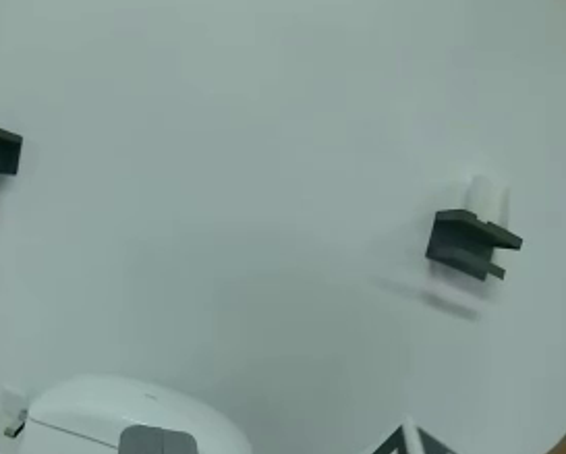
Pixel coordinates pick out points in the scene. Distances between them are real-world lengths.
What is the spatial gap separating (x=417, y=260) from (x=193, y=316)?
497mm

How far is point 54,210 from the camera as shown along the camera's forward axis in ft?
1.988

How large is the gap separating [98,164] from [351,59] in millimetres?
593

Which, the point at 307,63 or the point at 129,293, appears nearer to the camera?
the point at 129,293

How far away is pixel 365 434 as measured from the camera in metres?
0.693

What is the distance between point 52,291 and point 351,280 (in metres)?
0.689

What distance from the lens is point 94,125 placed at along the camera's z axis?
62.9 cm

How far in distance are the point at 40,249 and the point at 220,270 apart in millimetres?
445

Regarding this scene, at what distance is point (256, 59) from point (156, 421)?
73.1 cm

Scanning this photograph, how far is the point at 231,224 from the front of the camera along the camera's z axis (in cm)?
66.1

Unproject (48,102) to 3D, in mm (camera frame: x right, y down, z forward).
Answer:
(-517, -341, 616)

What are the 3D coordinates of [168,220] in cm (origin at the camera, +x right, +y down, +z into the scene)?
(-23.4, -2.0, 64.3)

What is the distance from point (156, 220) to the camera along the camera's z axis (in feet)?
2.096

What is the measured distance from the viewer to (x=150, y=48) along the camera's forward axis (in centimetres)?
65.5

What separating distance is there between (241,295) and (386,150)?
43.0 centimetres

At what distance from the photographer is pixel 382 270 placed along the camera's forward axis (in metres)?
0.703

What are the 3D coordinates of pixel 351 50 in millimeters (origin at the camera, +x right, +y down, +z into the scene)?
(165, -378, 715)

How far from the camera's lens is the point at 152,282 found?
2.073 feet

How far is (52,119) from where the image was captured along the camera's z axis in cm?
61.5

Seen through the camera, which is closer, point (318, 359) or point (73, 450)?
point (73, 450)

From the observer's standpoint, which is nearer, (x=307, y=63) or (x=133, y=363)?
(x=133, y=363)
